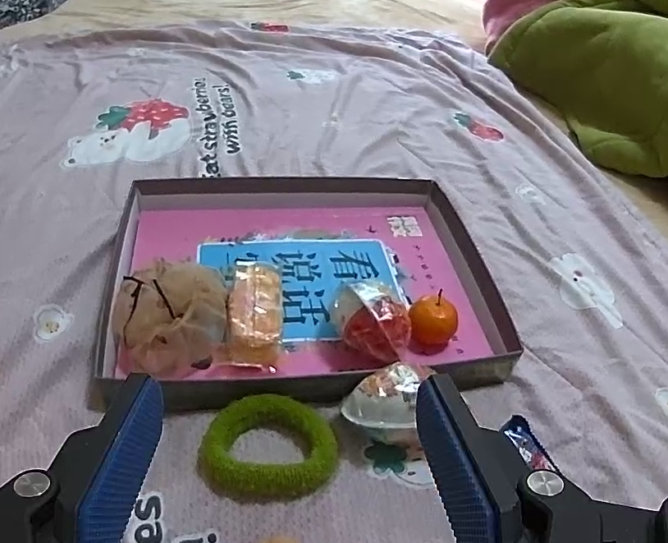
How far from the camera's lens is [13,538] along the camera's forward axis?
0.192ft

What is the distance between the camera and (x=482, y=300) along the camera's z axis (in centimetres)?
41.4

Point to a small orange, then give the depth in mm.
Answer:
(434, 319), 370 mm

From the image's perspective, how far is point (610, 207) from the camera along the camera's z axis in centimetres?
53.5

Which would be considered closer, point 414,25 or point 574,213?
point 574,213

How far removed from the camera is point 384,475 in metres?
0.29

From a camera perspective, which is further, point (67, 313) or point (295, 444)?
point (67, 313)

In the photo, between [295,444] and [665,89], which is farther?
[665,89]

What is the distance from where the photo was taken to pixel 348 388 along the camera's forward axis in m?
0.33

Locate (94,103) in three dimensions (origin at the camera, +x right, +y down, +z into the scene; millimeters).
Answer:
(-316, -223, 594)

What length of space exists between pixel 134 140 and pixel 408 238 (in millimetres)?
330

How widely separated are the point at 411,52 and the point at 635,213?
50.0cm

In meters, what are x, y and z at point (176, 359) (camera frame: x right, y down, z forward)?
(-0.104, 0.059, 0.322)

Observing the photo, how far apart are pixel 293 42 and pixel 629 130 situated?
57.8cm

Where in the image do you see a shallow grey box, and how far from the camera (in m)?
(467,247), 0.445 m

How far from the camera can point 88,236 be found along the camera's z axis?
1.370 feet

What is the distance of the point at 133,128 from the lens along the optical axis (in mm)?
560

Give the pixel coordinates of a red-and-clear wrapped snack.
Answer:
(372, 321)

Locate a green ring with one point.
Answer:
(270,448)

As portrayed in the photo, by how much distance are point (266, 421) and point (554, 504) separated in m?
0.26

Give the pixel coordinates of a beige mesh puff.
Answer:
(167, 317)

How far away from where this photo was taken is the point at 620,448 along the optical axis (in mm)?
316

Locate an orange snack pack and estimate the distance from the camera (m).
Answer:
(255, 317), 0.349 m
